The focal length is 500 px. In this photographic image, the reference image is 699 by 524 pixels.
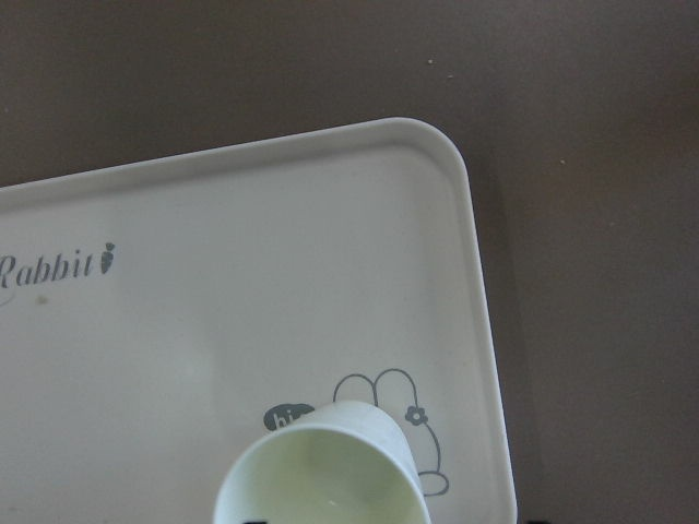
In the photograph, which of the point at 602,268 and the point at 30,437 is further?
the point at 30,437

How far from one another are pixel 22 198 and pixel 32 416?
0.122 metres

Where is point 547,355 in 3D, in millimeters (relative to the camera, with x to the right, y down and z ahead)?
(95, 46, 243)

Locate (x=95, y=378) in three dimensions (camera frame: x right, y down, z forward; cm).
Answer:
(-13.9, 6.4, 27.4)

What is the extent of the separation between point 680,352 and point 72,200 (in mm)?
321

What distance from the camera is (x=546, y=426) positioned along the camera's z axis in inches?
9.53

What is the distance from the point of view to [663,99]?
241 millimetres

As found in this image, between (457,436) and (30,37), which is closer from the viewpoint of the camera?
(457,436)

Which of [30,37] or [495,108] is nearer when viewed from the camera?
[495,108]

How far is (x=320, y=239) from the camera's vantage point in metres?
0.260

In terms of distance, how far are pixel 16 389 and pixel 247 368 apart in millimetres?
134

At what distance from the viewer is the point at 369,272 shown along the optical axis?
10.08 inches

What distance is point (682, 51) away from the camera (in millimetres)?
241

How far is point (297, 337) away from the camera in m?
0.260

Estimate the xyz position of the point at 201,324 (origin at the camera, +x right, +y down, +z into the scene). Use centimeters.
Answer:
(-7.9, 3.4, 26.7)

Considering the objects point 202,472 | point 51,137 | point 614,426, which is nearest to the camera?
point 614,426

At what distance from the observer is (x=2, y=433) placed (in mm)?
280

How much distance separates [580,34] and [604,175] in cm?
7.1

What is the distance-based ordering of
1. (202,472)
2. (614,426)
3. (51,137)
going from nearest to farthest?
1. (614,426)
2. (202,472)
3. (51,137)

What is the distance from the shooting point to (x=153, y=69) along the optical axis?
27.9 cm

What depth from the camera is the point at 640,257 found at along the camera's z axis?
0.786 ft

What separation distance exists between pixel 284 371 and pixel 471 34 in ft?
0.645

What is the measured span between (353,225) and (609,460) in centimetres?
16.6
